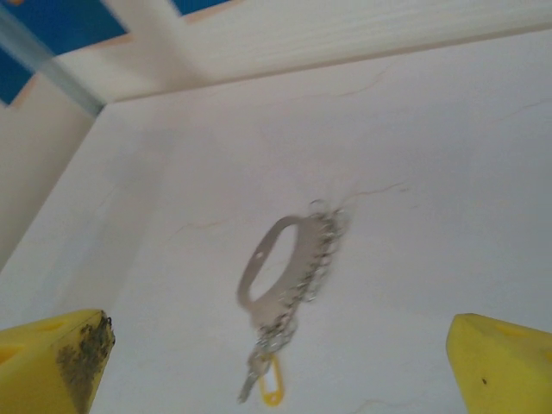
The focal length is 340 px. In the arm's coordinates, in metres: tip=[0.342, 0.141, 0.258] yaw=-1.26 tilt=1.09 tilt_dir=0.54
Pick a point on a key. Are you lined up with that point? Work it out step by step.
Key: at (257, 364)
Spot straight below the gripper: (395, 394)
Error right in the image ≈ -0.130 m
Error up in the image ≈ 0.030 m
Image right, in the arm's axes = (cos(yaw), sin(yaw)) = (cos(-1.26), sin(-1.26)) = (0.306, -0.952)
Image up, in the arm's axes = (-sin(yaw), cos(yaw)) = (0.952, 0.306)
Move = error right × image right + error up × image up = -0.130 × (0.306, -0.952) + 0.030 × (0.952, 0.306) = (-0.011, 0.133) m
New position = tip + move = (0.342, 0.141) + (-0.011, 0.133) = (0.331, 0.274) m
Distance to move = √((-0.011)² + 0.133²) = 0.133 m
Lined up (within 0.02 m)? 0.133 ≥ 0.02, so no
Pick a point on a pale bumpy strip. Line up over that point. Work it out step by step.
Pale bumpy strip: at (316, 250)
Spot straight below the gripper: (395, 394)
Error right in the image ≈ -0.060 m
Error up in the image ≈ 0.144 m
Image right, in the arm's axes = (cos(yaw), sin(yaw)) = (cos(-1.26), sin(-1.26)) = (0.306, -0.952)
Image up, in the arm's axes = (-sin(yaw), cos(yaw)) = (0.952, 0.306)
Move = error right × image right + error up × image up = -0.060 × (0.306, -0.952) + 0.144 × (0.952, 0.306) = (0.119, 0.101) m
New position = tip + move = (0.342, 0.141) + (0.119, 0.101) = (0.461, 0.242) m
Distance to move = √(0.119² + 0.101²) = 0.156 m
Already lined up (within 0.02 m)? 0.156 ≥ 0.02, so no
